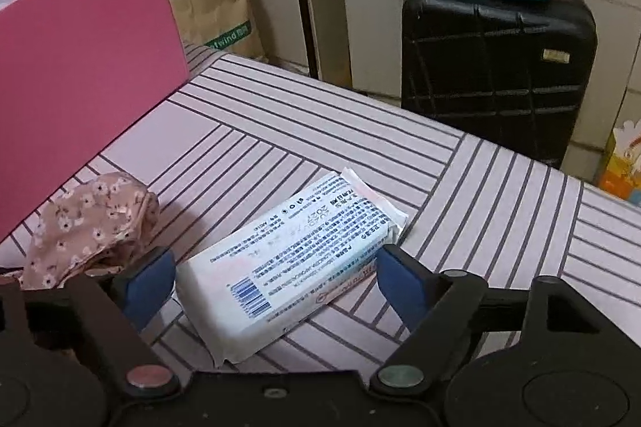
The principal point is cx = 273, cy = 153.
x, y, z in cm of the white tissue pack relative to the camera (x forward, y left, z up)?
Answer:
(13.9, 1.0, -4.5)
